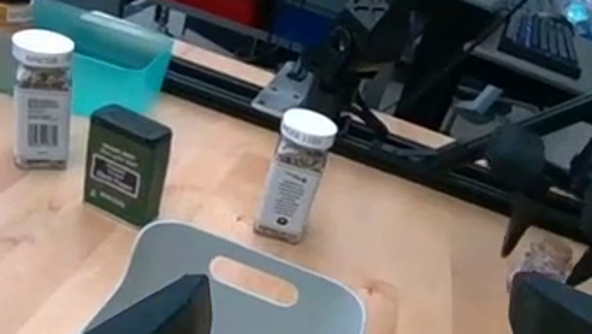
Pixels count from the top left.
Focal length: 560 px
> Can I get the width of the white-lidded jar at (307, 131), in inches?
About 1.6 in
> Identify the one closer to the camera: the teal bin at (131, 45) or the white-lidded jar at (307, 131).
The white-lidded jar
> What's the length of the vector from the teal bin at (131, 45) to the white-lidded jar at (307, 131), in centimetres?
About 31.1 cm
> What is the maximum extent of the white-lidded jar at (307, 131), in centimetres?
About 11.0 cm
